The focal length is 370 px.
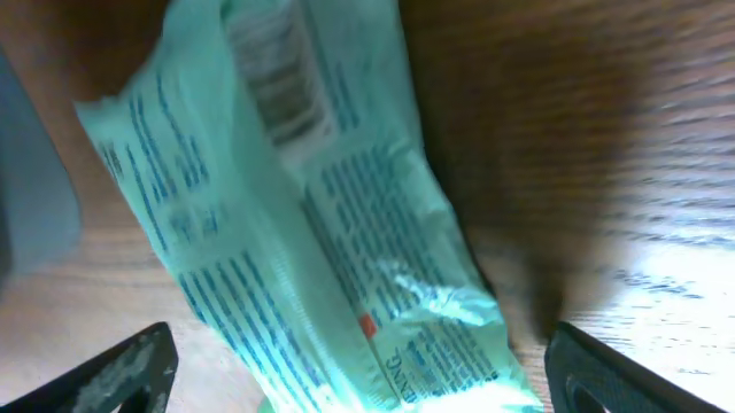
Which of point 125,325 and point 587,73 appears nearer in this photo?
point 587,73

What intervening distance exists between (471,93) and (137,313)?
167 mm

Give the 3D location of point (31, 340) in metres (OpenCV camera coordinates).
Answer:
(-0.196, 0.079, 0.217)

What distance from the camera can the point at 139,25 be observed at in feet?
0.34

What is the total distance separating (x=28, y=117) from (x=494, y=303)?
171mm

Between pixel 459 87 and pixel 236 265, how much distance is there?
0.06 metres

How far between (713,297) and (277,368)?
96mm

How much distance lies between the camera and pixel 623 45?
6.8 cm

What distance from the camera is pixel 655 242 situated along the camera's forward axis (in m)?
0.08

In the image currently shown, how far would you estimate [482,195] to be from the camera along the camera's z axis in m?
0.09

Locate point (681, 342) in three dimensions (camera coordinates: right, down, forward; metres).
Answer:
(0.074, 0.032, 0.086)

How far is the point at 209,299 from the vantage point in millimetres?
78

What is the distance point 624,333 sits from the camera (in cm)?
9.0

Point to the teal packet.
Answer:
(323, 231)

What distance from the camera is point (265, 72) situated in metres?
0.07

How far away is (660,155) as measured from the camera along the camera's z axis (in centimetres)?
7.3

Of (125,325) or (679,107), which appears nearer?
(679,107)
